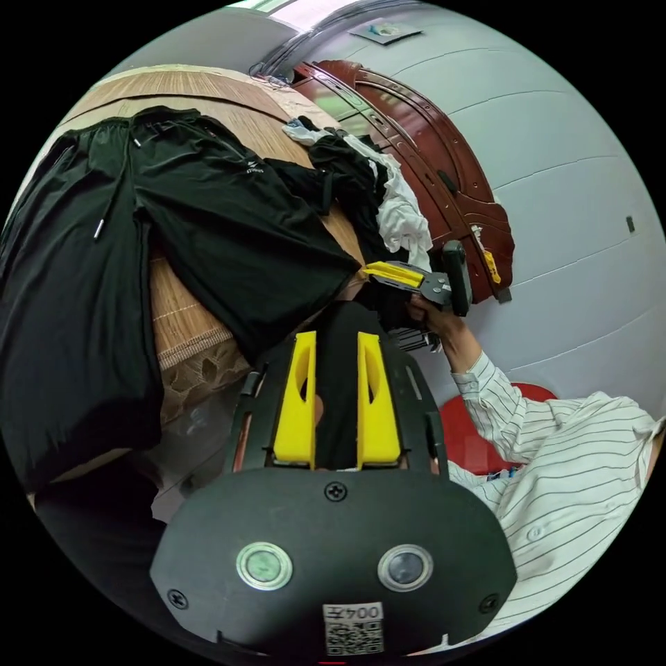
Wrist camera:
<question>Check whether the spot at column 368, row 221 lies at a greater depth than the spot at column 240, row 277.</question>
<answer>Yep</answer>
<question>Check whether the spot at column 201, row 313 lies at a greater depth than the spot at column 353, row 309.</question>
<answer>Nope</answer>
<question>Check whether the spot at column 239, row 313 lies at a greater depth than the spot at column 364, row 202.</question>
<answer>Nope</answer>
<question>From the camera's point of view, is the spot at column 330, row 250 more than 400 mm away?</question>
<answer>Yep</answer>
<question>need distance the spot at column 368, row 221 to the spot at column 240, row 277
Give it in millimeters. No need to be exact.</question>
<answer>Just about 696 mm.</answer>
